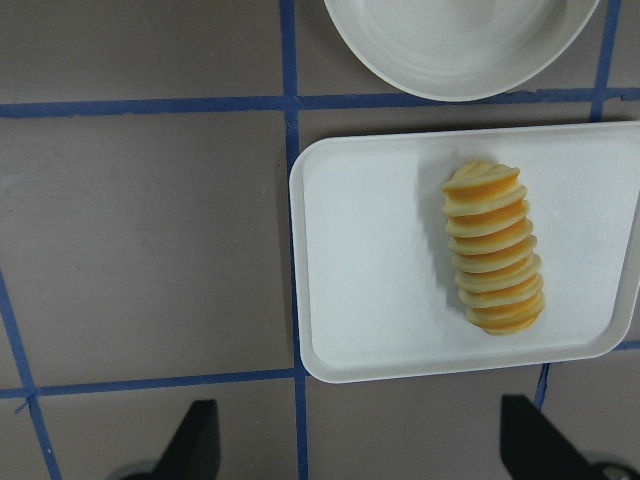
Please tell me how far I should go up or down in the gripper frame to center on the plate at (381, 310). You'd move 3.2 centimetres down.
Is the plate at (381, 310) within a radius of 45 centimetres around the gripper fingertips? Yes.
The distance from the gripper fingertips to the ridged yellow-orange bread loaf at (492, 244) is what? It measures 22.8 centimetres.
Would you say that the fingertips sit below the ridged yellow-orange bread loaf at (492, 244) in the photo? Yes.
